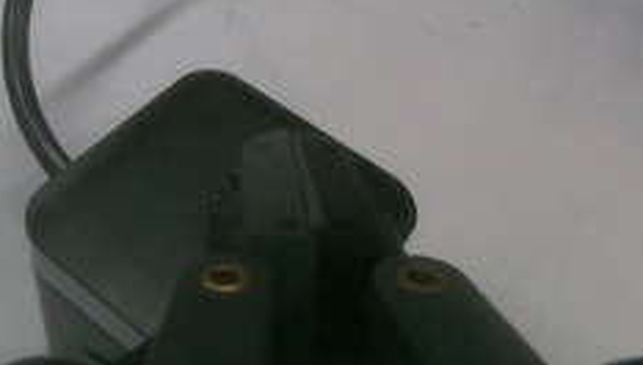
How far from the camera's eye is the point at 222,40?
0.744ft

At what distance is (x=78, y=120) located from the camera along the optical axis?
18.5 centimetres

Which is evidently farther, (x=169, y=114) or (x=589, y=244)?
(x=589, y=244)

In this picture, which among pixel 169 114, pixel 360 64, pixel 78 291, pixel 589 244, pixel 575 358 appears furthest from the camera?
pixel 360 64

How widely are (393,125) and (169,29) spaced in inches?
3.63

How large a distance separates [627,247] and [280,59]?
0.452 ft

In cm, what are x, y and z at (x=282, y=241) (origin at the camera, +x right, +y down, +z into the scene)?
(-0.5, 0.8, 7.8)

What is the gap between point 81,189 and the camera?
104 mm

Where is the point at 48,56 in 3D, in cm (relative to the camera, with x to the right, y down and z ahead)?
(-9.6, -4.4, 19.7)

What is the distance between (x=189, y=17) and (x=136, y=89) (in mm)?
46

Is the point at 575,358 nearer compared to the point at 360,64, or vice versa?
the point at 575,358

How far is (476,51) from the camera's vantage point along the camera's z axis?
0.877 feet

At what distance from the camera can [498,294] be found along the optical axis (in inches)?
7.62

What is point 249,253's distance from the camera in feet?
0.26

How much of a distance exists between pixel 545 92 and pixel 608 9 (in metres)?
0.09

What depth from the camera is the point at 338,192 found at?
0.294 feet

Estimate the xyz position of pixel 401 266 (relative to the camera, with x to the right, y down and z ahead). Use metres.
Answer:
(0.009, 0.010, 0.077)

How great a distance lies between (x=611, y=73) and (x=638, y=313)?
0.404 ft

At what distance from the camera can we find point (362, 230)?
0.08m

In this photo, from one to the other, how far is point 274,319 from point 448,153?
16.3 cm

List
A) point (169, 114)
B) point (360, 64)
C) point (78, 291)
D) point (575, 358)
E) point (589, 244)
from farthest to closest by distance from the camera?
point (360, 64) > point (589, 244) > point (575, 358) > point (169, 114) > point (78, 291)

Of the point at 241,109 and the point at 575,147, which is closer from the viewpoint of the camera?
the point at 241,109

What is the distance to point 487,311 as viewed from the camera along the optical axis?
70 mm
